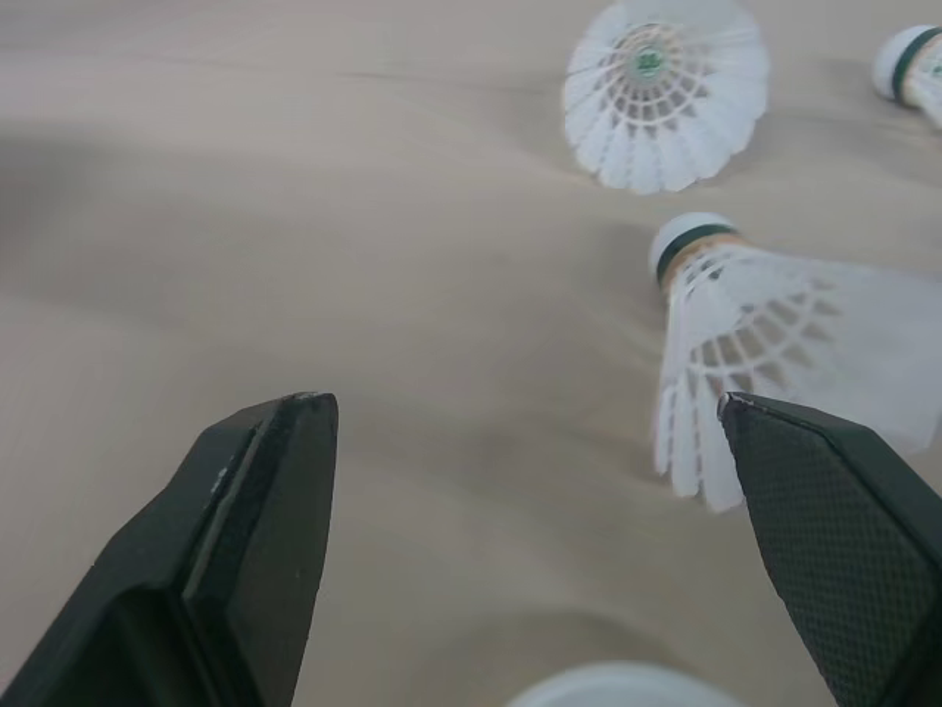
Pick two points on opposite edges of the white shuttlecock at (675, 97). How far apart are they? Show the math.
Real size: about 7.3 cm
Endpoints: (564, 97), (766, 97)
Size in the image = 766 - 564 = 202 px
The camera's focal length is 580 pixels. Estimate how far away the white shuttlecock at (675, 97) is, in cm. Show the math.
Distance from the camera = focal length * real size / size in the image = 580 * 7.3 / 202 = 21.0 cm
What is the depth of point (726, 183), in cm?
23.0
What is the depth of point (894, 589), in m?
0.061
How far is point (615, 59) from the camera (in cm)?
21.6
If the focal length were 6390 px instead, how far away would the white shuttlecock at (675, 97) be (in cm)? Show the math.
Distance from the camera = focal length * real size / size in the image = 6390 * 7.3 / 202 = 230.9 cm
